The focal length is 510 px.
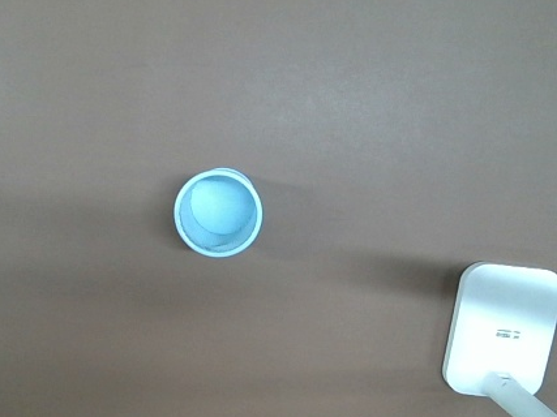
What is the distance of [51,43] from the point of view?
0.577 metres

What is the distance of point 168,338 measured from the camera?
62.4 centimetres

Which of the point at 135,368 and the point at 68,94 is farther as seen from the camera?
the point at 135,368

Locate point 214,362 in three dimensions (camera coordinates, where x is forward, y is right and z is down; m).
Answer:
(0.631, -0.082, 0.199)

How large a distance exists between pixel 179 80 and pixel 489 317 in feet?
1.522

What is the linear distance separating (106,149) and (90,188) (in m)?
0.051

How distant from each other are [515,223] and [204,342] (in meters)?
0.405

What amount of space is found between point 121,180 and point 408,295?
378mm

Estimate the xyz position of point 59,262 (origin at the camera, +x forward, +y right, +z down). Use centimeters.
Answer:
(60.6, -27.5, 6.7)

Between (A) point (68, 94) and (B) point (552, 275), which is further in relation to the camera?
(B) point (552, 275)

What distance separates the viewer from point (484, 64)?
60.7 centimetres

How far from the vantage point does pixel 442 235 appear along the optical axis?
2.059ft

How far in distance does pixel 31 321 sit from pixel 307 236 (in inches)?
14.48

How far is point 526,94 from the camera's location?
0.613 meters

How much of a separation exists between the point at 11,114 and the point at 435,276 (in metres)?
0.549

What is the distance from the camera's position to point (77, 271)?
608 millimetres

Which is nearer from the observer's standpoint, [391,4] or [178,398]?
[391,4]

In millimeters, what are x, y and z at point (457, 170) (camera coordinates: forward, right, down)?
(619, 208, -44)

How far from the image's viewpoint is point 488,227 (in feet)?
2.064

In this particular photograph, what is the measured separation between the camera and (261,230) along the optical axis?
615 mm

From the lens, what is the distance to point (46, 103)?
58.4 cm
